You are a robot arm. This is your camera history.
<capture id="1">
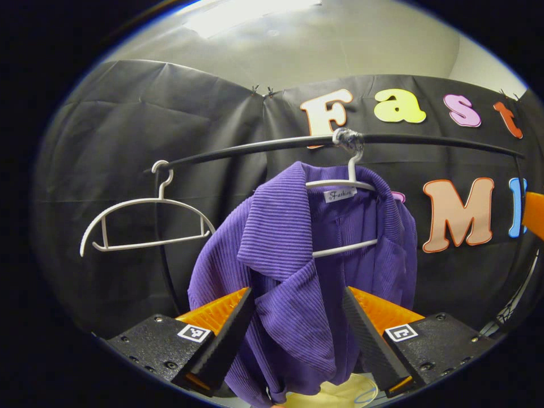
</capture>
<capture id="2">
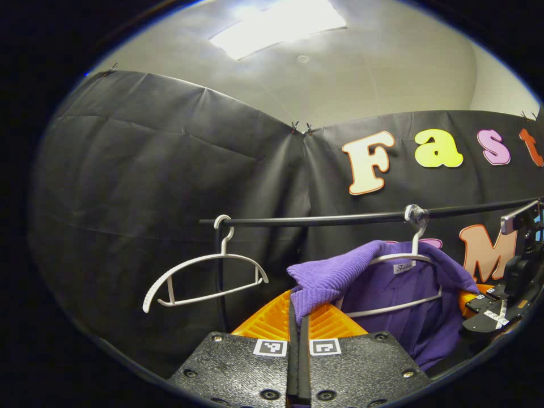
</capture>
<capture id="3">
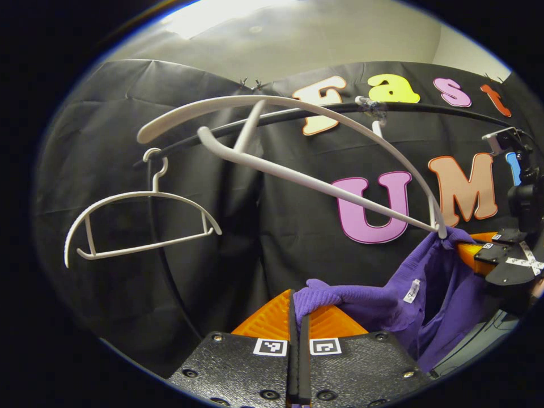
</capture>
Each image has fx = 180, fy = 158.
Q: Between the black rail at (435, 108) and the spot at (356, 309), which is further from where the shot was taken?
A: the black rail at (435, 108)
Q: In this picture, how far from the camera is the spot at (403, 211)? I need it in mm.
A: about 497mm
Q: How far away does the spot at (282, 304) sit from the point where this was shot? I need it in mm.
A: about 108mm
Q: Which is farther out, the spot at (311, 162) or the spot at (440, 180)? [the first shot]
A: the spot at (311, 162)
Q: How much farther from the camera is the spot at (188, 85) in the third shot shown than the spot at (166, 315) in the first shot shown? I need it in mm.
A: 106mm
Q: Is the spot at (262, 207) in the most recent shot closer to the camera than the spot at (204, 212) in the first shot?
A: nope
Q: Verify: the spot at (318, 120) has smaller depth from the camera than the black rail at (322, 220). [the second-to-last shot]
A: nope
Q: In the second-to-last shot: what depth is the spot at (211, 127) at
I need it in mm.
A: about 637mm
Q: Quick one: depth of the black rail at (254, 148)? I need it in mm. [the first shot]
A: about 258mm
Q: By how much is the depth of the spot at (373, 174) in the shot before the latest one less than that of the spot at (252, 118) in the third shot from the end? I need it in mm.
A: 189mm
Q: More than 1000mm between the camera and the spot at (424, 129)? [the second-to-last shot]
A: nope
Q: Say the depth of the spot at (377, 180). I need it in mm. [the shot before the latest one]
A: about 681mm
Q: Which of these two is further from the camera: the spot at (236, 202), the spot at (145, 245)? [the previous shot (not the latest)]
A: the spot at (236, 202)
